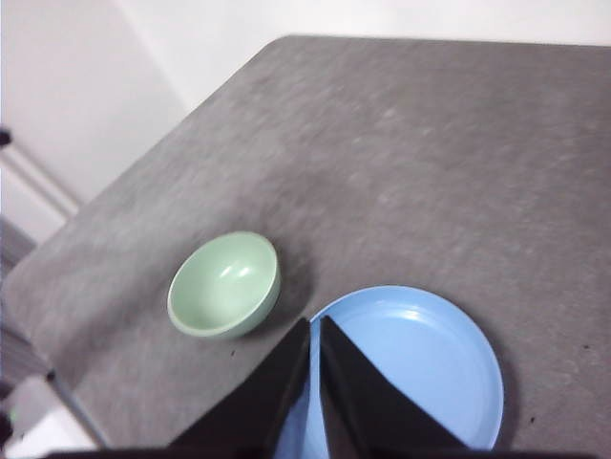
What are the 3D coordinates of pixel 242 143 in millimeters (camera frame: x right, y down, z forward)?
(-122, -145, 738)

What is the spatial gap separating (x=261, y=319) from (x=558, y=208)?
1.108 feet

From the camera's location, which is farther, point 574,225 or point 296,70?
point 296,70

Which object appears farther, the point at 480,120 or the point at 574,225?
the point at 480,120

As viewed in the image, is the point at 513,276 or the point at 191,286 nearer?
the point at 513,276

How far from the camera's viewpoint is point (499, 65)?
638mm

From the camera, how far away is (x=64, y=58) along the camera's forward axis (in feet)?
3.661

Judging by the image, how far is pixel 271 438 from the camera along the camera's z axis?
0.069m

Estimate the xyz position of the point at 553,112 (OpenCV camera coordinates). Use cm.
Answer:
(30.2, -14.6, 54.5)

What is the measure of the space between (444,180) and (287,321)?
25.8cm

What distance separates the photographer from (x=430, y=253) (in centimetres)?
47.8

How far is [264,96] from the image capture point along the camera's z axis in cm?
81.3

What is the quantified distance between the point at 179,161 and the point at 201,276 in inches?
12.40

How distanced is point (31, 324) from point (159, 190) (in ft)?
0.894

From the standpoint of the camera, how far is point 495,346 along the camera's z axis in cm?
39.5

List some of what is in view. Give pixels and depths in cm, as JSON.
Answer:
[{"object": "bowl", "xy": [224, 283], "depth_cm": 54.1}]

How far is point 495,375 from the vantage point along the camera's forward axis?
358 millimetres

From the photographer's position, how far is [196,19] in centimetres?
110.8
